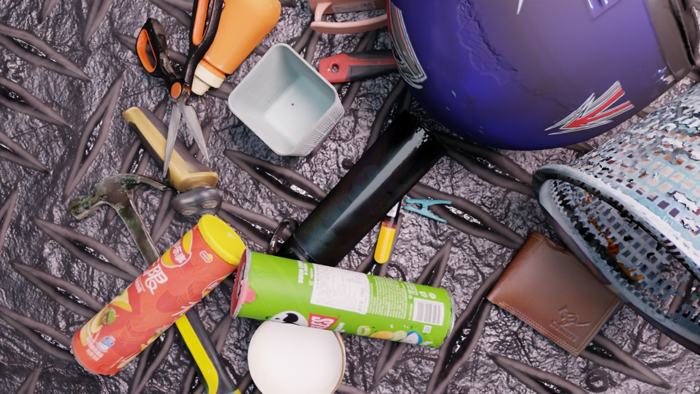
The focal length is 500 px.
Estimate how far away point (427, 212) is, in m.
0.594
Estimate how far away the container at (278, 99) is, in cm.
56.5
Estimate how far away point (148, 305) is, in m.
0.541
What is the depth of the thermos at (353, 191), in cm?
58.2
